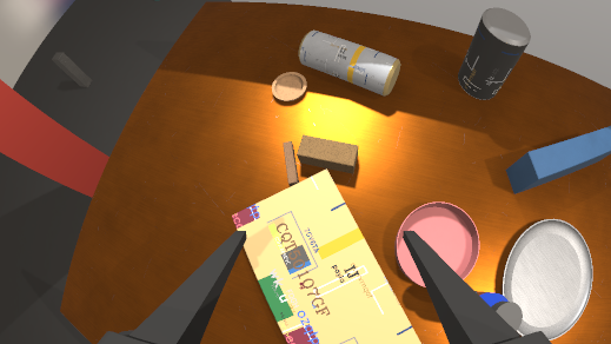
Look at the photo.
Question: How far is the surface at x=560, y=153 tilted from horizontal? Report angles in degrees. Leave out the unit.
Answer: 0

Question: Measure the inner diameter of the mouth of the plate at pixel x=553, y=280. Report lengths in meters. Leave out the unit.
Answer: 0.152

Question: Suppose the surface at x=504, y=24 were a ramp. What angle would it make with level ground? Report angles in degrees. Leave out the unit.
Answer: 0

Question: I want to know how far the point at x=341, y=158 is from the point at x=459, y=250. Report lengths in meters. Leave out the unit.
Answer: 0.172

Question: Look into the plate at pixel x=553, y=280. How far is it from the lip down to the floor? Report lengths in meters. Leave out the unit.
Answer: 0.008

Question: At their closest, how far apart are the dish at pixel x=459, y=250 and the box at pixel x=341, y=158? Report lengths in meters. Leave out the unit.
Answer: 0.081

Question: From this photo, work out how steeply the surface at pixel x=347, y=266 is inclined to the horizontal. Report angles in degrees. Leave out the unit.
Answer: 0

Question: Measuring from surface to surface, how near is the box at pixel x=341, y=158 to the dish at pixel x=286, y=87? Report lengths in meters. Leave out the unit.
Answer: 0.066

